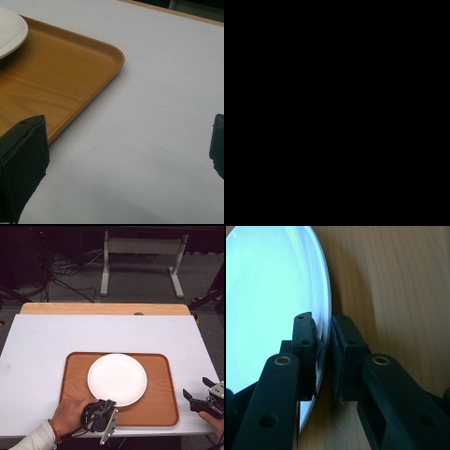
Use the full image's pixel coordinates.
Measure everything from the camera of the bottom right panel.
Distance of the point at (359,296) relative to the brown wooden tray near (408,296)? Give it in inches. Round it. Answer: 1 in.
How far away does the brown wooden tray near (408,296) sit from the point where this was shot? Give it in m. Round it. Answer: 0.10 m.
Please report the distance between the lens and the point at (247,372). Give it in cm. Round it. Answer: 17 cm.
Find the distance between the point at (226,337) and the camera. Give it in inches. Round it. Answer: 8 in.
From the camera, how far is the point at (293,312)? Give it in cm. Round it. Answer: 14 cm.
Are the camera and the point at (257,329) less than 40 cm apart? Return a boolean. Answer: True
